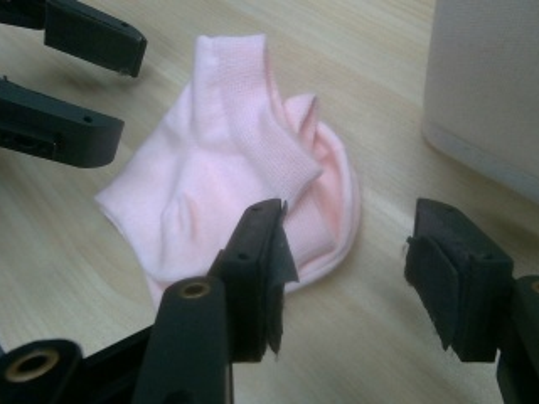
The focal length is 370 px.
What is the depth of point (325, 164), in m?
0.15
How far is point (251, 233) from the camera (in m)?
0.08
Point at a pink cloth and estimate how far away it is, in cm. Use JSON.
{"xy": [241, 147], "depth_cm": 13.6}
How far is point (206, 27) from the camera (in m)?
0.20
